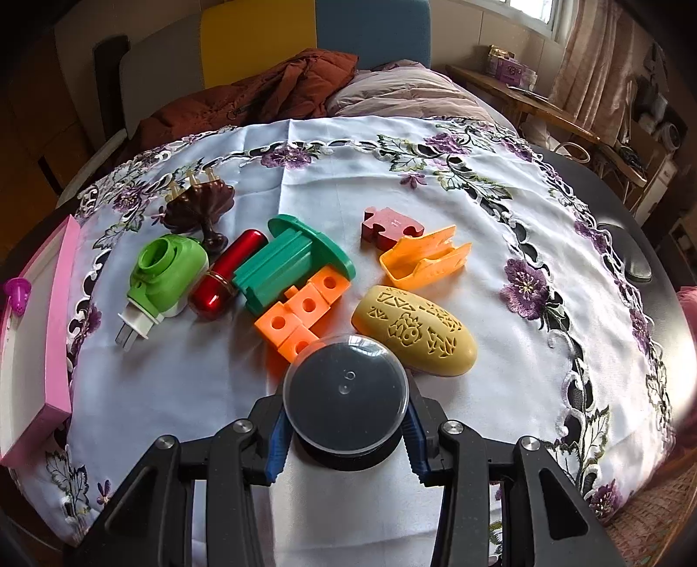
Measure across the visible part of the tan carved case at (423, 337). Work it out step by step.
Actual size ≈ 7.4 cm
Endpoints: (362, 296), (471, 369)
Size in the image = √((471 - 362)² + (369 - 296)²) = 131 px
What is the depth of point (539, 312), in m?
0.170
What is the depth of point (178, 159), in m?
0.284
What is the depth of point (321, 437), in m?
0.082
